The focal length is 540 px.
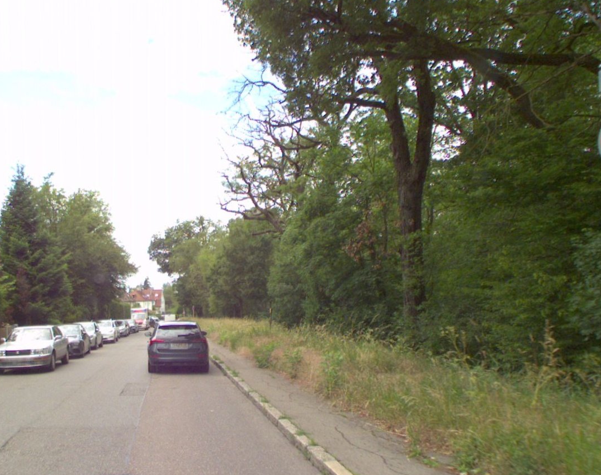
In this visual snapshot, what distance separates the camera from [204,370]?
14.3 meters

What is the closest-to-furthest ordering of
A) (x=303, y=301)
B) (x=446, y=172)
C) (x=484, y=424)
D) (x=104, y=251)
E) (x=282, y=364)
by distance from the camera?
(x=484, y=424)
(x=446, y=172)
(x=282, y=364)
(x=303, y=301)
(x=104, y=251)

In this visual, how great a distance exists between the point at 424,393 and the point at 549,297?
5735 millimetres

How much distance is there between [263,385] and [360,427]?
4375mm

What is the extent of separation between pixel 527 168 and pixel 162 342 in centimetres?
884

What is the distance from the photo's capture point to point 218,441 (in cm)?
637

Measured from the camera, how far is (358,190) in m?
22.7

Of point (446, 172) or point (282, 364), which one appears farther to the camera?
point (282, 364)

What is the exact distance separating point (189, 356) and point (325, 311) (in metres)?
13.9

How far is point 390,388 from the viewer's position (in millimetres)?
7731

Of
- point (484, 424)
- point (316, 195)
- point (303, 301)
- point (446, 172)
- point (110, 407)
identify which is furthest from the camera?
point (303, 301)

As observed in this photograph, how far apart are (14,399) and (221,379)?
5.33 m

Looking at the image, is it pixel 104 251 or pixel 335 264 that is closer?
pixel 335 264

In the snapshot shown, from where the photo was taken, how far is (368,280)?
2238cm

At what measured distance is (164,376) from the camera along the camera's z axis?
13.3 meters

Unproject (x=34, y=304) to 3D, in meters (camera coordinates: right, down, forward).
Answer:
(-14.06, 3.32, 26.33)

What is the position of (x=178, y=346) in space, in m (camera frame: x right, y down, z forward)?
(-3.22, 2.79, 13.79)

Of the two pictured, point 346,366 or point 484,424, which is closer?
point 484,424

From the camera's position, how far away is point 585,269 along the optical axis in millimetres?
10315

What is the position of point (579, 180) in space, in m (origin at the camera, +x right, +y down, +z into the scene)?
(4.84, -0.91, 11.90)

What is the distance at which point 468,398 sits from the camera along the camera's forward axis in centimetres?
621

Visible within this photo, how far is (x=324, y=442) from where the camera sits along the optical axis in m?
6.17

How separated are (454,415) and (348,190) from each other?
61.3 feet
